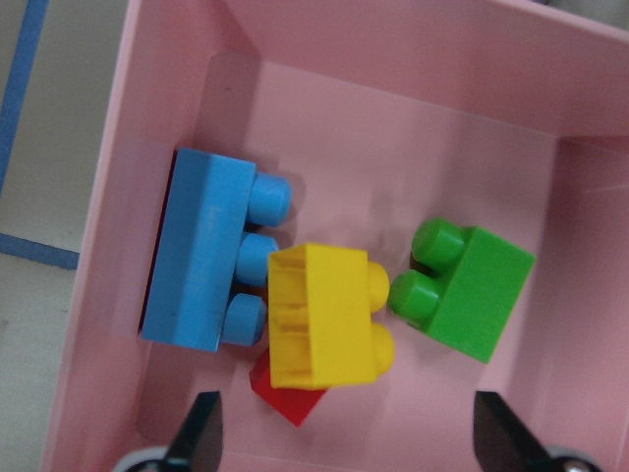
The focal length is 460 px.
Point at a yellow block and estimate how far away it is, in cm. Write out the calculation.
Position in the image: (324, 315)
Opposite edges: (327, 245), (333, 387)
Span in the image = sqrt((333 - 327)^2 + (387 - 245)^2) = 142 px
True span: about 5.6 cm
Distance from the camera = focal length * true span / span in the image = 460 * 5.6 / 142 = 18.1 cm
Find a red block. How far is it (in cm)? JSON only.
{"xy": [290, 398], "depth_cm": 23.4}
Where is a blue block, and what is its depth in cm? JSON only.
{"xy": [207, 260], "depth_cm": 22.3}
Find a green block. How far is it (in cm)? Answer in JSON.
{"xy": [472, 289], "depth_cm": 23.8}
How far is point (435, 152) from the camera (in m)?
0.266
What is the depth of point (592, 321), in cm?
28.4
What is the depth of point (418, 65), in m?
0.221
